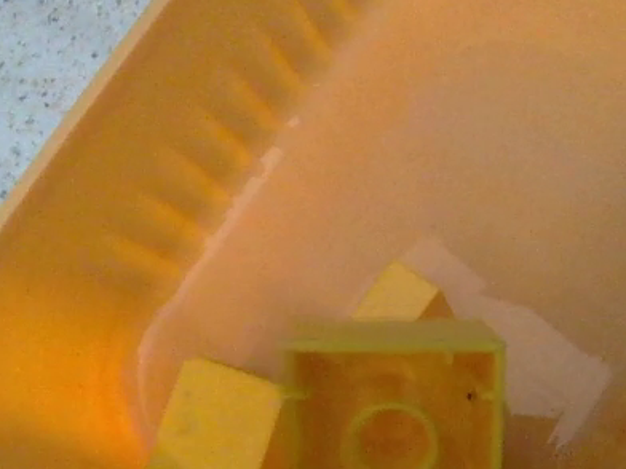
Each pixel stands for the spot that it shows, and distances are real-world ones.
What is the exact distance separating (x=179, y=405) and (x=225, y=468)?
0.070ft

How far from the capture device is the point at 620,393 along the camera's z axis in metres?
0.157

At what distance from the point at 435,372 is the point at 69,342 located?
0.423 feet

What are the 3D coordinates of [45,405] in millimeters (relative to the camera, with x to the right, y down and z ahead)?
(-76, 49, 177)

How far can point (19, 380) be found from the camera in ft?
0.566

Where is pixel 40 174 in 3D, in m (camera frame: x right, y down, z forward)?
(-0.070, -0.015, 0.167)

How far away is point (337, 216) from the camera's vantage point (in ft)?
0.683

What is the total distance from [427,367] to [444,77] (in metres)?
0.133

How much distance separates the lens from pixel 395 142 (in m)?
0.210

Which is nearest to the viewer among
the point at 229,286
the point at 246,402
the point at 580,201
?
the point at 246,402

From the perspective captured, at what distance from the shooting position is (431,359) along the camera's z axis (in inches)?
4.00

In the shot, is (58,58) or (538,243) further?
(58,58)

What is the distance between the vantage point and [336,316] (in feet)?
0.639

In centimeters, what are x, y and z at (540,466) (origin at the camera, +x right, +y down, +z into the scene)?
(6.1, 6.2, 15.9)

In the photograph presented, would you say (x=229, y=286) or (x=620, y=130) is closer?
(x=620, y=130)

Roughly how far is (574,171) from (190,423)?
5.20 inches

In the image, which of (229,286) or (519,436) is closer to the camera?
(519,436)

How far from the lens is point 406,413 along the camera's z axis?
4.01 inches

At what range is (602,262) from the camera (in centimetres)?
17.5

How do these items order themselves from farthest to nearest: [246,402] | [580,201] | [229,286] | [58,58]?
[58,58] → [229,286] → [580,201] → [246,402]

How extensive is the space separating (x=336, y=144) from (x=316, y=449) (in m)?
0.133

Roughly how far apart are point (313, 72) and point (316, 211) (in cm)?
4.8

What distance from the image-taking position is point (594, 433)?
156 millimetres
